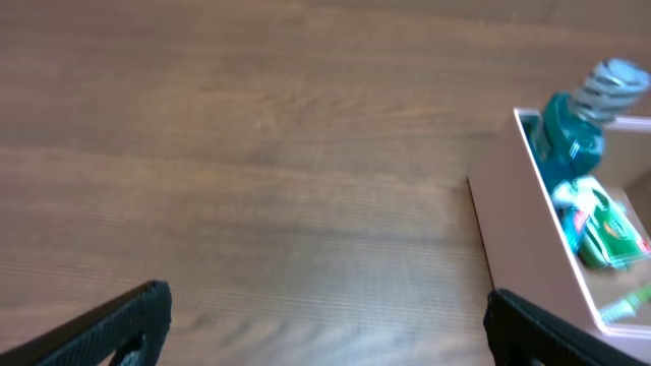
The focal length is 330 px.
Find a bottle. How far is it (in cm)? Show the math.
Position in the image: (568, 143)
Edge pixels: (549, 100), (603, 135)
Size in the image = √((603 - 549)² + (135 - 100)²) = 64 px
Real size ≈ 4.7 cm
Distance from the camera = focal length × real size / size in the image = 330 × 4.7 / 64 = 24.2 cm
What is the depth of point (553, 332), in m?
0.068
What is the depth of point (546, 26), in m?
0.571
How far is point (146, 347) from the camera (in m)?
0.085
